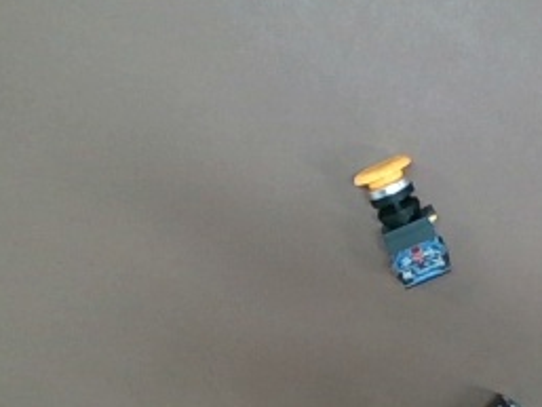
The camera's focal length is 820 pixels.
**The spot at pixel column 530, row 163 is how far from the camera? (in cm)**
I'd estimate 52.2 cm.

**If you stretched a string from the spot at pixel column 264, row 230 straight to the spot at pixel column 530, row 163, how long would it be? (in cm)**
It comes to 18.2 cm.

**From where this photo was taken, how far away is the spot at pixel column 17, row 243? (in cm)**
57.5 cm from the camera.

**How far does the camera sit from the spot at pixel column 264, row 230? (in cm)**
About 55.1 cm.

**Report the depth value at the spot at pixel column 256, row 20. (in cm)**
About 53.5 cm from the camera.

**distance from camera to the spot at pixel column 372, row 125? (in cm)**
Its depth is about 53.3 cm.

